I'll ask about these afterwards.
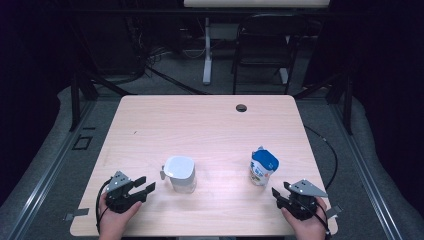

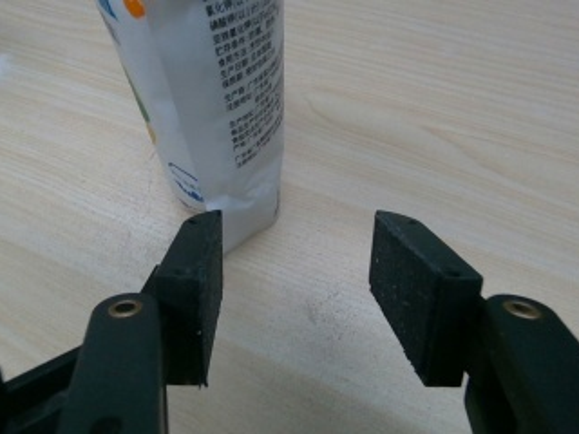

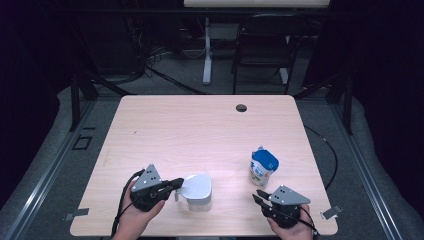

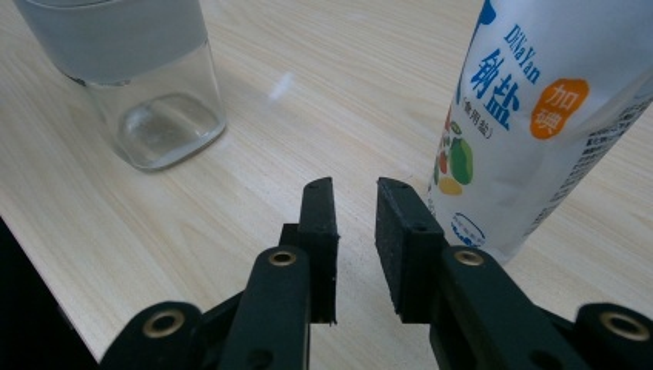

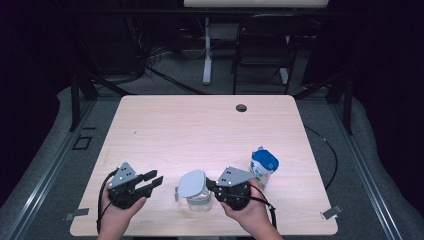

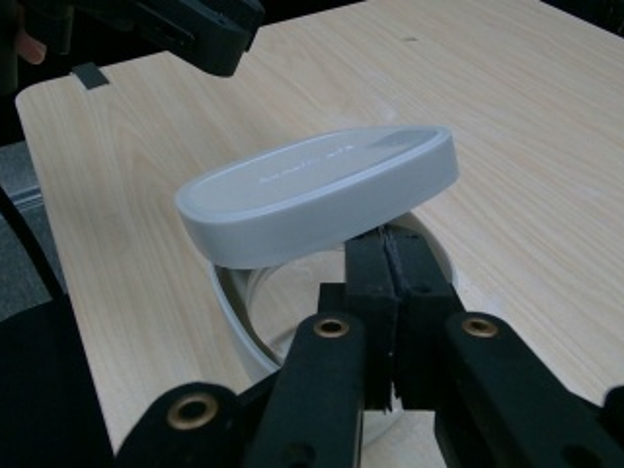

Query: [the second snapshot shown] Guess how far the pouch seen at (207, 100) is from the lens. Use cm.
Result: 10.2cm
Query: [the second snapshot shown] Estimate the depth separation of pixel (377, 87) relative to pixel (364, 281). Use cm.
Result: 7.3cm
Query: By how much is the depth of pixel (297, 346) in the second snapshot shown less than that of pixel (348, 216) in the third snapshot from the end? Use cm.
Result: 5.3cm
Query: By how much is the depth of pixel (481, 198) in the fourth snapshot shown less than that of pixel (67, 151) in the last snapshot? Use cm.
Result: 21.2cm
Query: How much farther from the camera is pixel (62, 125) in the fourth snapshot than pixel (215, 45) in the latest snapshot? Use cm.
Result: 6.1cm
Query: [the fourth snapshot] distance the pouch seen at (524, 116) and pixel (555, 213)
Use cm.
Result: 14.2cm
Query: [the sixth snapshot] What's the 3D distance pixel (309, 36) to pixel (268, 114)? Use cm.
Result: 14.9cm
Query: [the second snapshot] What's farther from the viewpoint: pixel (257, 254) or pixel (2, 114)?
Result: Pixel (2, 114)
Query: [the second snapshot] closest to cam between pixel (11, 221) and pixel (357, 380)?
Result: Pixel (357, 380)
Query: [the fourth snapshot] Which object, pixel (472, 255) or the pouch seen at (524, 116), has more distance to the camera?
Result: The pouch seen at (524, 116)
